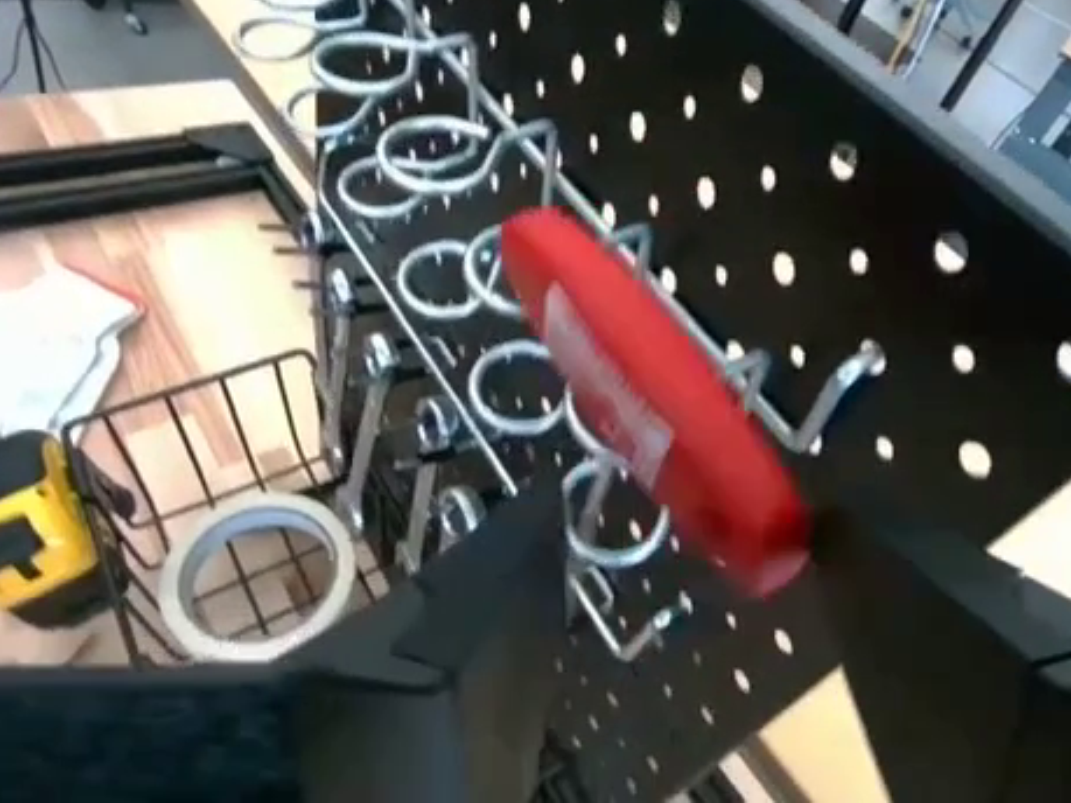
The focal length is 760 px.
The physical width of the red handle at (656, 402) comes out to 0.021 meters.
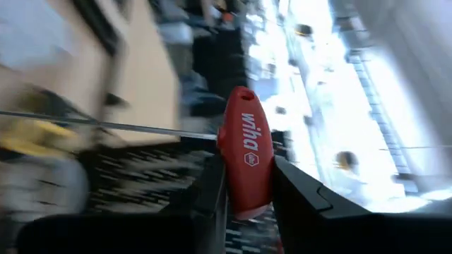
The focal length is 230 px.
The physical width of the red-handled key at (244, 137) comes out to 0.023 meters.
